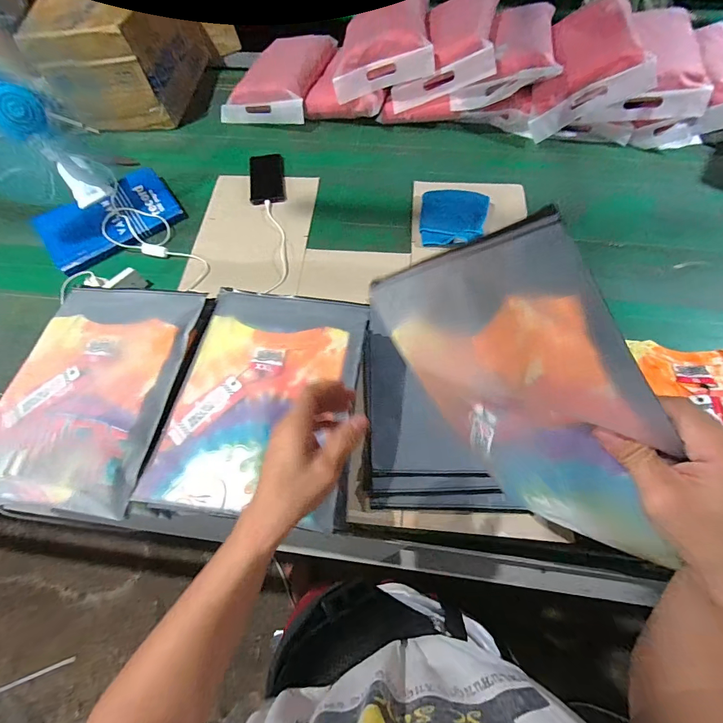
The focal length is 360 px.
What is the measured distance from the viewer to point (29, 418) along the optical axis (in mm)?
505

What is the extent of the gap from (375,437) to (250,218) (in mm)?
581

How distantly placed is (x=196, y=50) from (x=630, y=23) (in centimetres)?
107.4

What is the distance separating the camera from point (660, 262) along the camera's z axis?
741 millimetres

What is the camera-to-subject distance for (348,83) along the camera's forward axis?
2.843 ft

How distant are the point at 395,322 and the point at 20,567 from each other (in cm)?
188.3

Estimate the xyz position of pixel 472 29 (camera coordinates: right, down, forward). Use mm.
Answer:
(246, -733, 786)

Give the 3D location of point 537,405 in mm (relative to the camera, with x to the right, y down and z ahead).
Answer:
(140, 35, 284)

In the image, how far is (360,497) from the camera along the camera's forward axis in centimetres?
57.2

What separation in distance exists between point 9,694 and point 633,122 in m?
2.419

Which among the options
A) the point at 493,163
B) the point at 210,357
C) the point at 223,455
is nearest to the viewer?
the point at 223,455

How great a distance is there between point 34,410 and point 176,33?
0.997 meters

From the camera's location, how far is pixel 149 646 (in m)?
0.302

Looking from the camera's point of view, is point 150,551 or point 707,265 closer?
point 707,265

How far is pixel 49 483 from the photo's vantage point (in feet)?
1.517

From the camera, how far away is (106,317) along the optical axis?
56.9 centimetres

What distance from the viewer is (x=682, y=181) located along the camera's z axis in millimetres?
819

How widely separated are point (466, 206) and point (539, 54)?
363 mm

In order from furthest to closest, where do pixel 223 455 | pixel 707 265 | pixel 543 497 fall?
pixel 707 265, pixel 223 455, pixel 543 497

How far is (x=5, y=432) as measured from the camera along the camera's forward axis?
0.499m

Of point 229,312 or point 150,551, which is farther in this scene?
point 150,551

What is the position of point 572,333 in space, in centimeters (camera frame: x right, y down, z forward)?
(12.7, -1.7, 21.3)

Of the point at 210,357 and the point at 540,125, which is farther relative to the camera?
the point at 540,125
